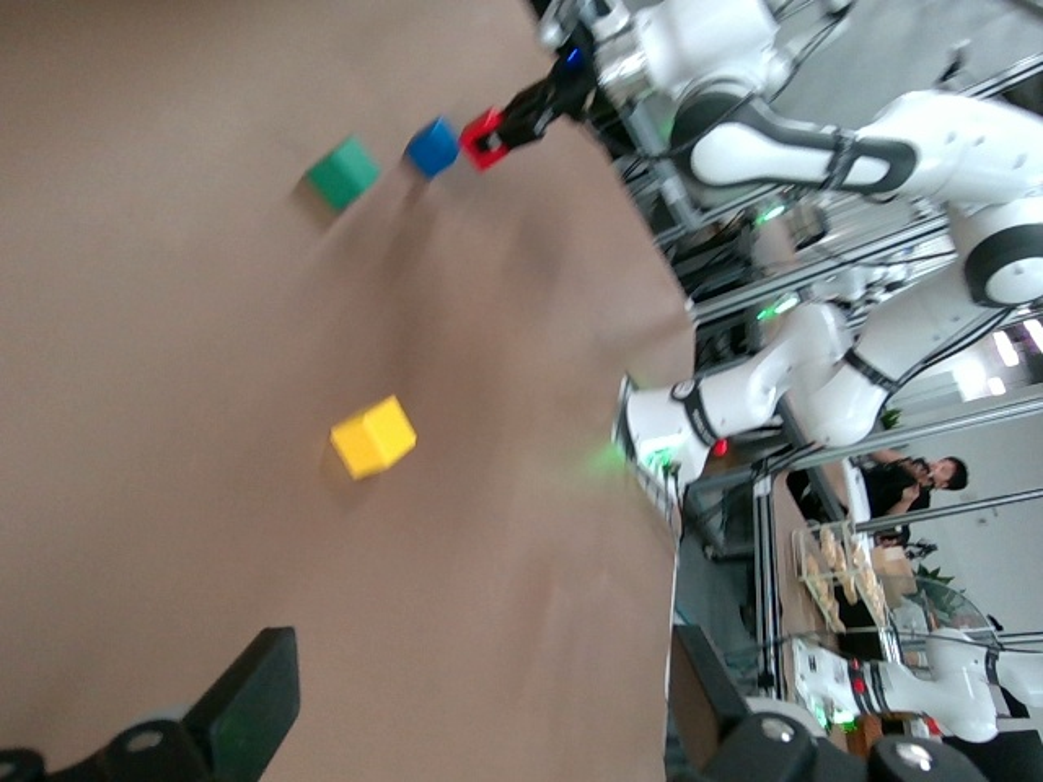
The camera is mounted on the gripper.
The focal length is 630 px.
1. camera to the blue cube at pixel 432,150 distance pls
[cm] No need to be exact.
82
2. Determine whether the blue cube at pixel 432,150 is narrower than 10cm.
Yes.
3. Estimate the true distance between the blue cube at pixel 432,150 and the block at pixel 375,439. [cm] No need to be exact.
44
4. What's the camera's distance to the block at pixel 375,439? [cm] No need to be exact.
58
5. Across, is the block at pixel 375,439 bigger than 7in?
No.
